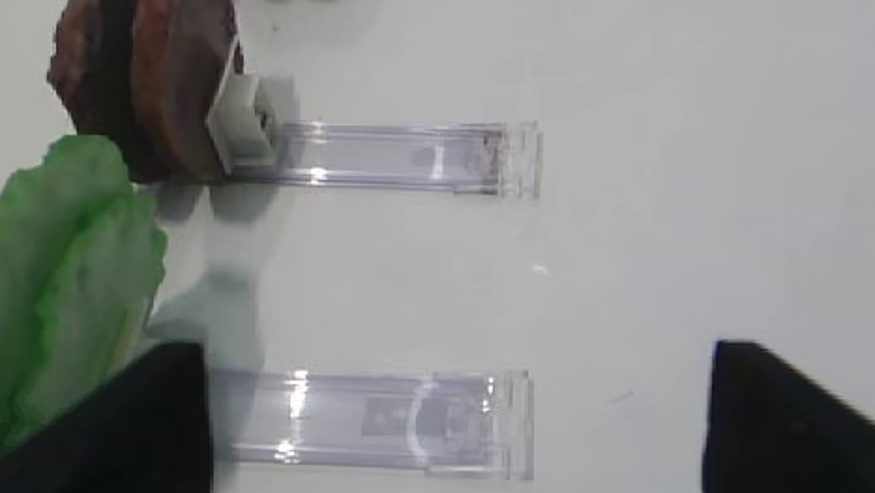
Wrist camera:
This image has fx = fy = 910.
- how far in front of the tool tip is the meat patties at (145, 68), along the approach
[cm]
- 14.6 centimeters
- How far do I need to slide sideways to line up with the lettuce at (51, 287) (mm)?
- 86 millimeters left
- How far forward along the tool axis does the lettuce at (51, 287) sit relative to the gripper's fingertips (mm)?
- 73 millimeters
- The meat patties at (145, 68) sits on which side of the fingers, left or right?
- Left
